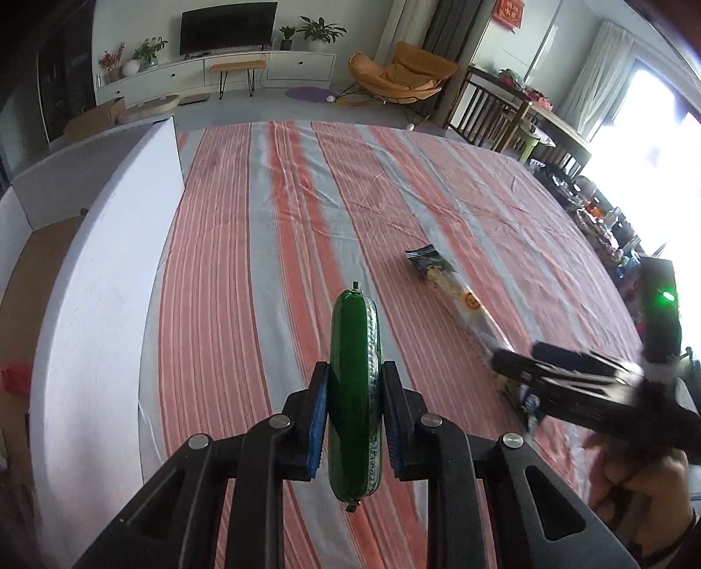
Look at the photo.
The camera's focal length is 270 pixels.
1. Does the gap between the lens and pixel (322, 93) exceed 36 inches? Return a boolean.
true
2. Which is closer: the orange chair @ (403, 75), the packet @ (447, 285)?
the packet
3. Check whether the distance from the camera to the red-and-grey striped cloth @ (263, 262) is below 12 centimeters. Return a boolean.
false
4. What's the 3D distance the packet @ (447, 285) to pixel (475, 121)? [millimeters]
approximately 2301 millimeters
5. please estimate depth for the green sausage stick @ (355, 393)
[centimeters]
approximately 10.2 centimeters
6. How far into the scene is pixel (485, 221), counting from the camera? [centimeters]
approximately 35.1 centimeters
